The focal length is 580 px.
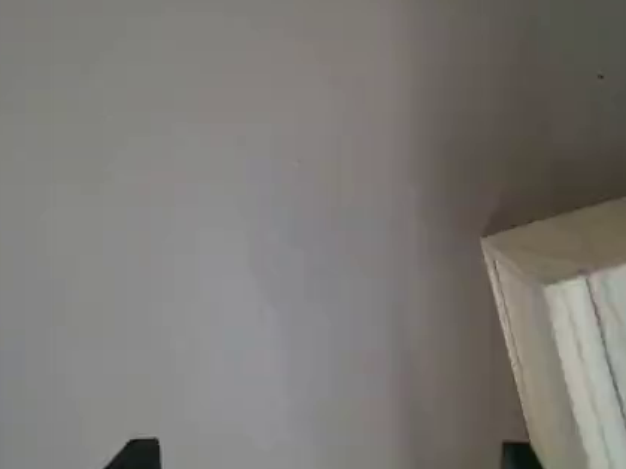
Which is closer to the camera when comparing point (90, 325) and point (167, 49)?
point (167, 49)

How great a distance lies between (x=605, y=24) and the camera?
0.52m

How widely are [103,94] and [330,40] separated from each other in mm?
220

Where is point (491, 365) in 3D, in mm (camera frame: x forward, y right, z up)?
(571, 182, -134)

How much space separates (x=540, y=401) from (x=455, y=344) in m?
0.11

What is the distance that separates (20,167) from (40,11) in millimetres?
147

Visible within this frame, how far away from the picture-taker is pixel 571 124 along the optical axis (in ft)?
1.75

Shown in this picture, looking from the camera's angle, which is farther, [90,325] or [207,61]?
[90,325]

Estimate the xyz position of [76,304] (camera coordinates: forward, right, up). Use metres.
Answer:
(0.601, -0.237, -0.071)

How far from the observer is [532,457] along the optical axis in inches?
4.85

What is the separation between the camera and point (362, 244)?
56.6cm

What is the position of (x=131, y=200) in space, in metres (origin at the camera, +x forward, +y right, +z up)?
(0.582, -0.175, 0.033)

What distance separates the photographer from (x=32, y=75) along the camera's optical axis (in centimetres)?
57.5

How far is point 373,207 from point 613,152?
0.24 m

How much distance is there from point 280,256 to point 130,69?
0.23 metres

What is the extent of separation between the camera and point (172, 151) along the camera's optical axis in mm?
572

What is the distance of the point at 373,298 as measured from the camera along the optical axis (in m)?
0.57

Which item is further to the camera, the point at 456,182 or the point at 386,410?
the point at 386,410

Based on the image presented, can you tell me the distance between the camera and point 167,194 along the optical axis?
578mm

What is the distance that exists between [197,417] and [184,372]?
0.05 m

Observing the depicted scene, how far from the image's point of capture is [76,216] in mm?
589
